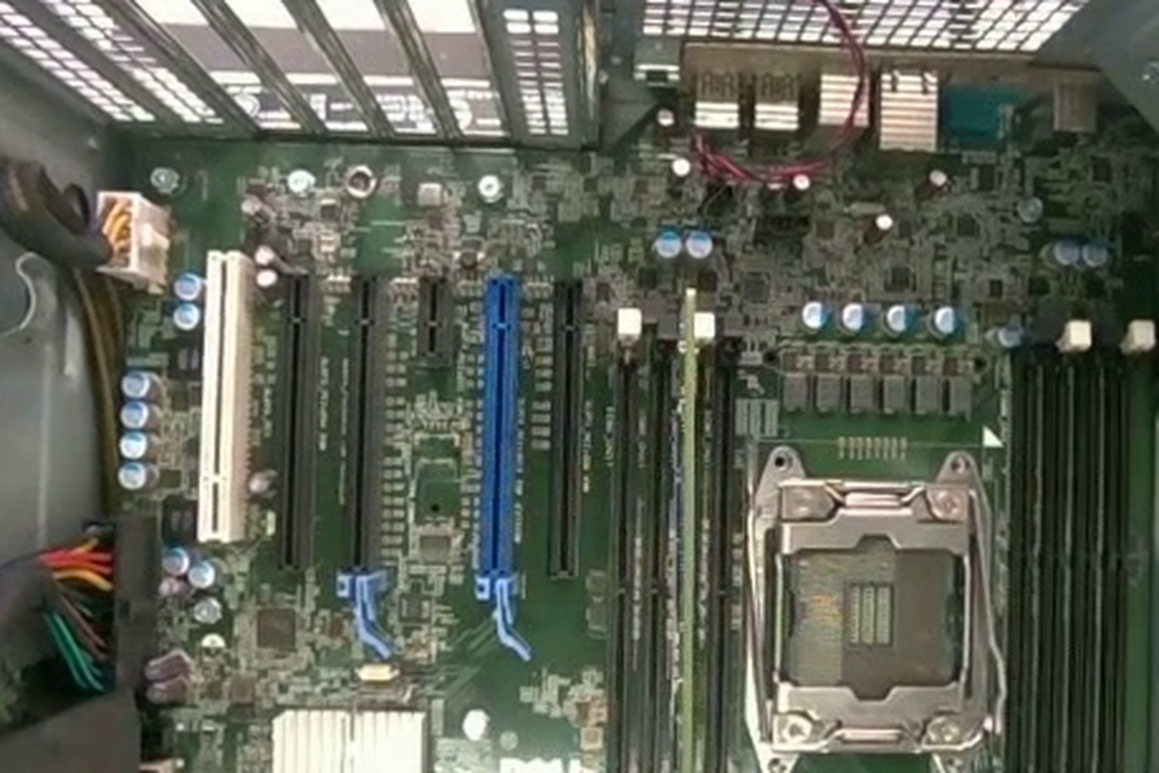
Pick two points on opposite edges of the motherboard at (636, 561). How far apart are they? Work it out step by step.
Actual size ≈ 30.6 cm
Edges: (166, 577), (1148, 545)
Size in pixels = √((1148 - 166)² + (577 - 545)²) = 983 px
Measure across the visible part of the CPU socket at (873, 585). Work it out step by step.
Actual size ≈ 8.3 cm
Edges: (873, 483), (873, 751)
Size in pixels = 751 - 483 = 268 px
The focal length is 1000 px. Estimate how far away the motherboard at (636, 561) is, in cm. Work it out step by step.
Distance from the camera = focal length · actual size / size in pixels = 1000 · 30.6 / 983 = 31.1 cm
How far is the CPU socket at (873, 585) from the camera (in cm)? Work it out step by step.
Distance from the camera = focal length · actual size / size in pixels = 1000 · 8.3 / 268 = 31.0 cm
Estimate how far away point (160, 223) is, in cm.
30.1
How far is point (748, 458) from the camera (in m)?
0.31
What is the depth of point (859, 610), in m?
0.31
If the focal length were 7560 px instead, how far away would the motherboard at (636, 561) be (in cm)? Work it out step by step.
Distance from the camera = focal length · actual size / size in pixels = 7560 · 30.6 / 983 = 235.3 cm
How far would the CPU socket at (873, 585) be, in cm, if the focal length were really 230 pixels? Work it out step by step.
Distance from the camera = focal length · actual size / size in pixels = 230 · 8.3 / 268 = 7.1 cm
